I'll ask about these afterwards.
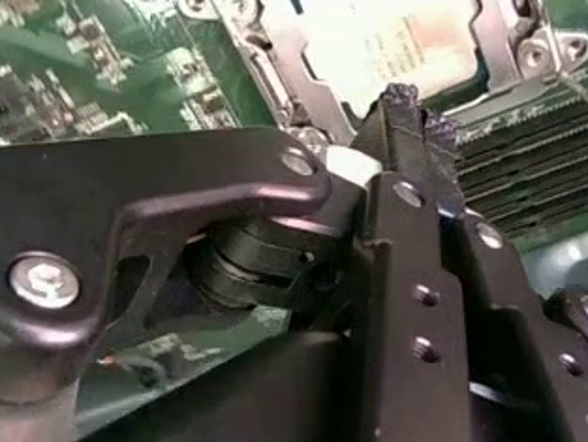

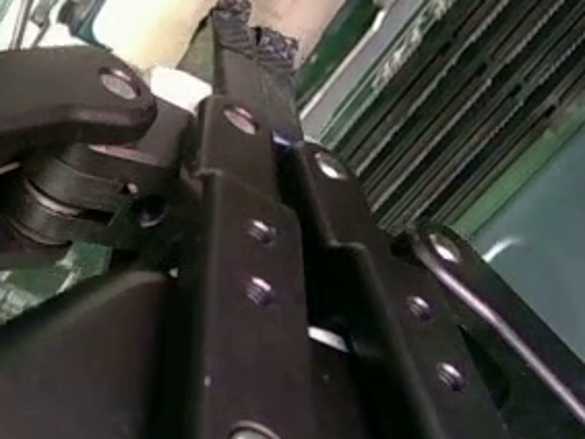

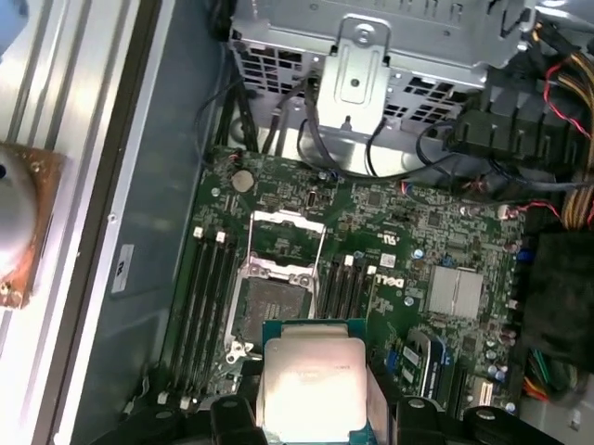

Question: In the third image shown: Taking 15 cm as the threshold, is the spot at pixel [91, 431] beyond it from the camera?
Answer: yes

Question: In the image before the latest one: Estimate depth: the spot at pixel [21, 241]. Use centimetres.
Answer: 10.5

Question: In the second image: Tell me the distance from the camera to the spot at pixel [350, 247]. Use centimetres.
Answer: 10.5

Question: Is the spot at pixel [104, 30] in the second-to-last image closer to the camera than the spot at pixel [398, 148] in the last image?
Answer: yes

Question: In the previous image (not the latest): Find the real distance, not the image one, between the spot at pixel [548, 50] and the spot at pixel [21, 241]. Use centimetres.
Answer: 12.9

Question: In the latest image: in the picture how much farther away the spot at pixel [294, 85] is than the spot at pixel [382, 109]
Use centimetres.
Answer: 6.5

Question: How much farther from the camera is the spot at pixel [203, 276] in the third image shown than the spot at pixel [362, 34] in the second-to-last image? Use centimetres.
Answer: 16.0

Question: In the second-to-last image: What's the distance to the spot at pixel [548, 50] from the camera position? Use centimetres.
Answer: 18.7

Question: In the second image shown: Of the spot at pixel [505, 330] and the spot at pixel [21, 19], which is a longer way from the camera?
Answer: spot at pixel [21, 19]

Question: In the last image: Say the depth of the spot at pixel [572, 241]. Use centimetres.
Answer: 27.6

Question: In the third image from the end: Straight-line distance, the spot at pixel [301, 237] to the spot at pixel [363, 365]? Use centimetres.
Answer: 3.7

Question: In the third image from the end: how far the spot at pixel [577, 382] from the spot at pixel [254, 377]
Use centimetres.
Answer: 4.0

